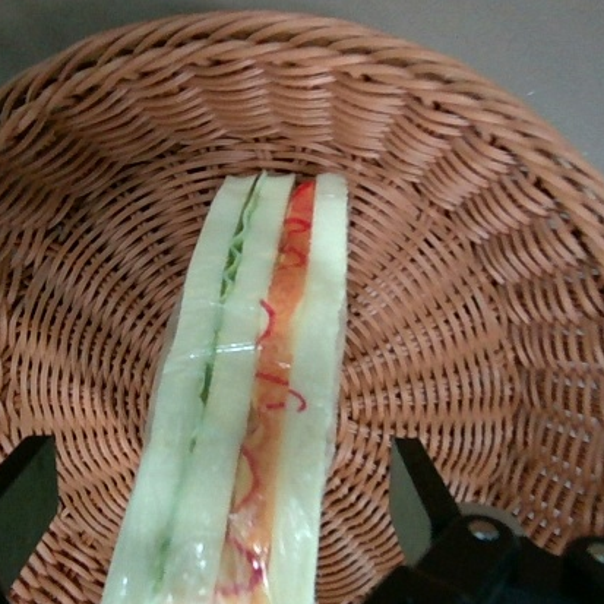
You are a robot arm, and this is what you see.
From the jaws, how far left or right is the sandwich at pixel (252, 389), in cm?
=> 0.7 centimetres to the right
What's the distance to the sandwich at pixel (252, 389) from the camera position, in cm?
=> 15.6 centimetres
